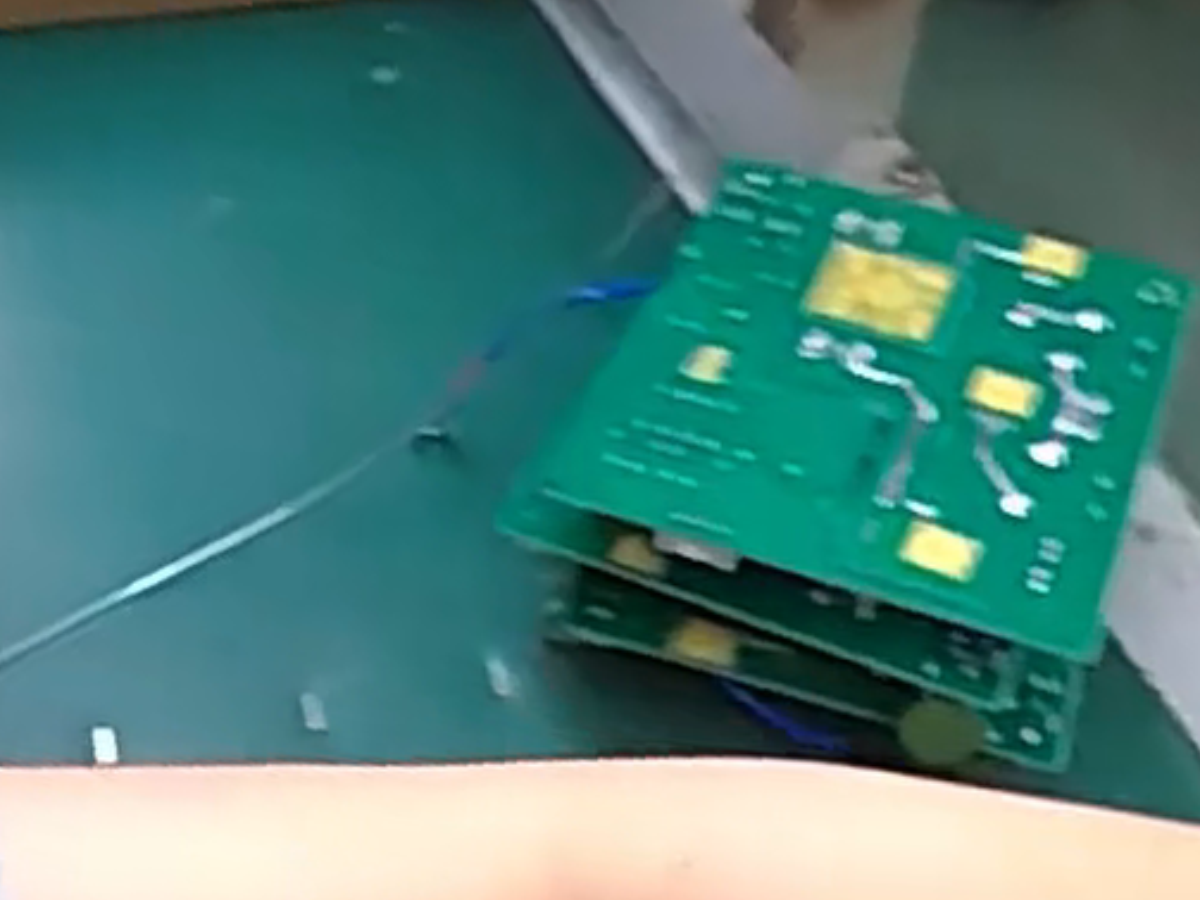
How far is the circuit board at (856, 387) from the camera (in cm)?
40.5
